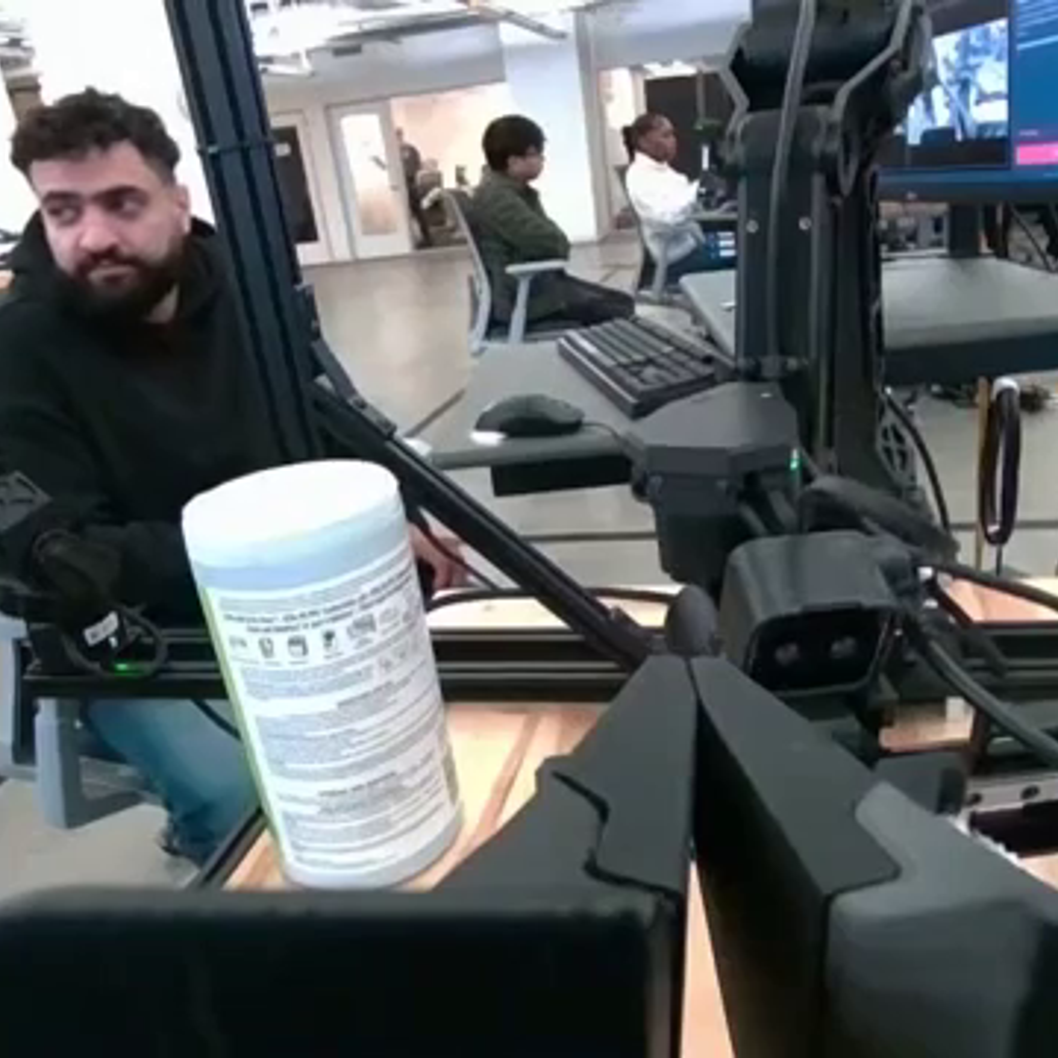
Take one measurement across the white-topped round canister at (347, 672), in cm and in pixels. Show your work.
Real span ≈ 10.1 cm
Edges: (233, 699), (433, 653)
Span in the image = √((433 - 233)² + (699 - 653)²) = 205 px
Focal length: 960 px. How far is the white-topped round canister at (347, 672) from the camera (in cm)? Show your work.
Depth = focal length × real span / span in the image = 960 × 10.1 / 205 = 47.3 cm
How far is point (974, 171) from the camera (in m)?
0.966
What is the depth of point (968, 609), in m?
0.710
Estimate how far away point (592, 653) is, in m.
0.696
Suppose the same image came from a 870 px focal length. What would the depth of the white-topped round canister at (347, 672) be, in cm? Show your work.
Depth = focal length × real span / span in the image = 870 × 10.1 / 205 = 42.9 cm
